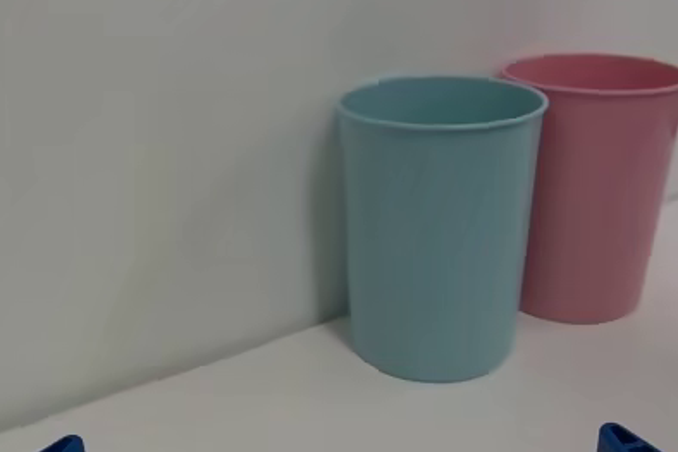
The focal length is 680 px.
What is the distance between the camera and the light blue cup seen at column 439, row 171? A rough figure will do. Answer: 480 millimetres
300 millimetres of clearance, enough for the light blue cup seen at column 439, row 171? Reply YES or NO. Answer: YES
